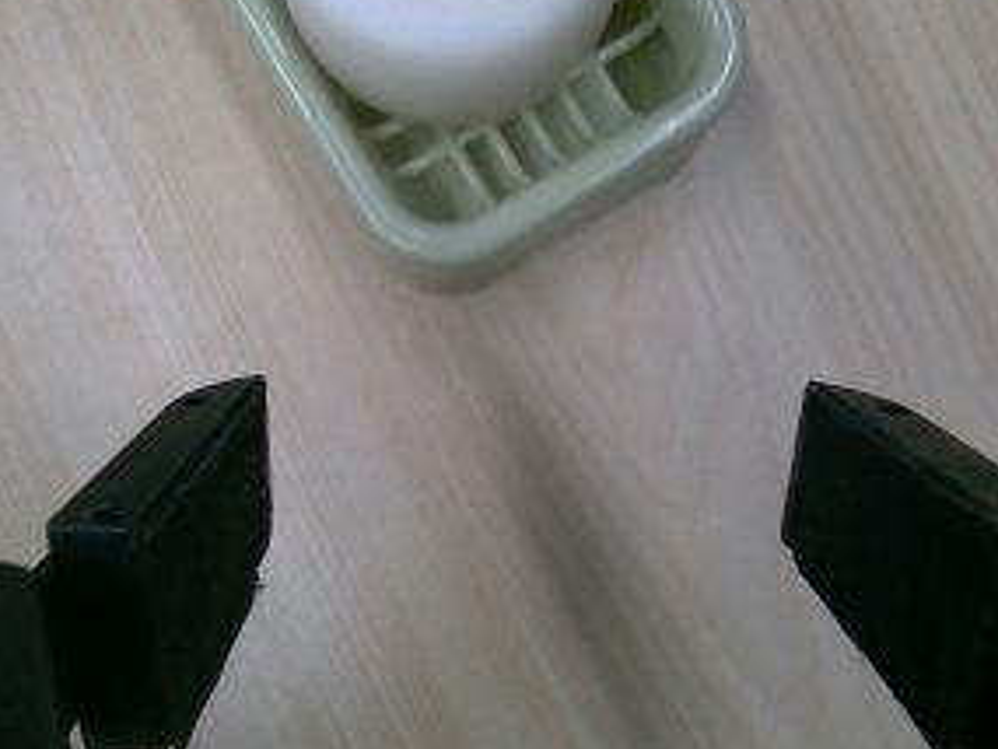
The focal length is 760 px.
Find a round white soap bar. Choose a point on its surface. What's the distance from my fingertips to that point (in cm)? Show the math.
Where the fingertips would meet: pixel (514, 411), depth: about 11.2 cm
Round white soap bar: pixel (446, 29), depth: about 12.7 cm
Ahead = object depth - fingertip depth = 12.7 - 11.2 = 1.5 cm
Right of the fingertips: about -1.0 cm
Down from the fingertips: about -6.3 cm
Straight-line distance = sqrt(ahead^2 + right^2 + down^2) = sqrt(1.5^2 + (-1.0)^2 + (-6.3)^2) = 6.6 cm
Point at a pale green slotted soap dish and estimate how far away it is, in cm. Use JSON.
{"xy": [463, 194], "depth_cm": 16.6}
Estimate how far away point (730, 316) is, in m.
0.178
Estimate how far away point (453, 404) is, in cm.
17.9
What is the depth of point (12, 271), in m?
0.181
